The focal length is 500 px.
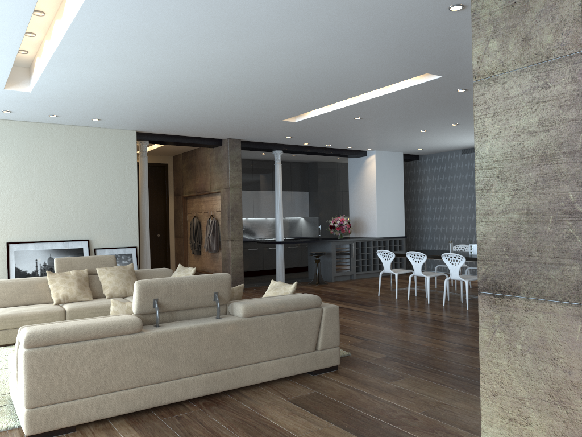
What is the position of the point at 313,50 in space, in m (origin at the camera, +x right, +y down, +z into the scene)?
(0.22, -1.61, 4.86)

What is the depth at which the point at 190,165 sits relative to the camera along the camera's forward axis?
37.1 feet

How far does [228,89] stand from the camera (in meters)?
6.18

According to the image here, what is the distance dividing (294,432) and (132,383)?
119 cm

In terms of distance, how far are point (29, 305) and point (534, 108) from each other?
6.07 meters

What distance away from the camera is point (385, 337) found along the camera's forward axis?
5.83 metres

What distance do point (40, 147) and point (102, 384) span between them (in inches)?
223

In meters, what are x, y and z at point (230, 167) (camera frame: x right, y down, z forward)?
(-1.17, -1.00, 9.75)

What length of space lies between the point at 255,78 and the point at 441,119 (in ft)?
12.9

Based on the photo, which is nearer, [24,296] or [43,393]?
[43,393]

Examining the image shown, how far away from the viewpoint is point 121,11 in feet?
12.7

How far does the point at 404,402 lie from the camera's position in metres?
3.75

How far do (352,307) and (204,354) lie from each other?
434 cm

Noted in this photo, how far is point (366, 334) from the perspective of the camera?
5.96m

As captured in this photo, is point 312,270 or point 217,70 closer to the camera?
point 217,70

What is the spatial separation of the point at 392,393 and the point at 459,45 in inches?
127

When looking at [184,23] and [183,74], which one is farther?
[183,74]

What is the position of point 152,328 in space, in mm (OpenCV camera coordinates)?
(-1028, 813, 3744)

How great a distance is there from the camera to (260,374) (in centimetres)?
411

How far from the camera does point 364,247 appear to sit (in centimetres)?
1180

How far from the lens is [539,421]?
216 cm

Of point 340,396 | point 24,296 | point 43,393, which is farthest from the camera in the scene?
point 24,296

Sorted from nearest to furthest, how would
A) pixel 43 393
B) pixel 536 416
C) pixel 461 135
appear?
pixel 536 416 → pixel 43 393 → pixel 461 135
